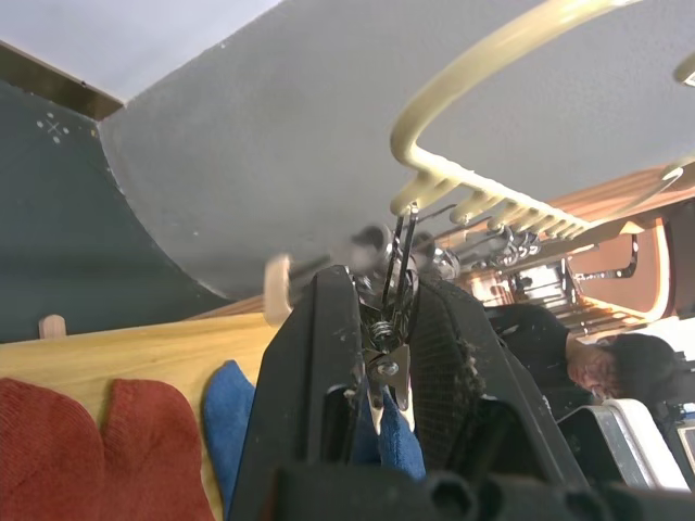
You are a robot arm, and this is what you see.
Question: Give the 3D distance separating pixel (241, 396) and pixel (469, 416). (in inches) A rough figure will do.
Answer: I'd say 13in.

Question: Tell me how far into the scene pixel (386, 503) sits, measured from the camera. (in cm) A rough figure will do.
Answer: That's 4cm.

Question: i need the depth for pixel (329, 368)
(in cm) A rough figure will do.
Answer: Around 6cm.

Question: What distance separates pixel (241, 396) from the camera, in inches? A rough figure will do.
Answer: 14in or so.

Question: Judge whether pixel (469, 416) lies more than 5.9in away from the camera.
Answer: No

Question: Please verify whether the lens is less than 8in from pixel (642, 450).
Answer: Yes

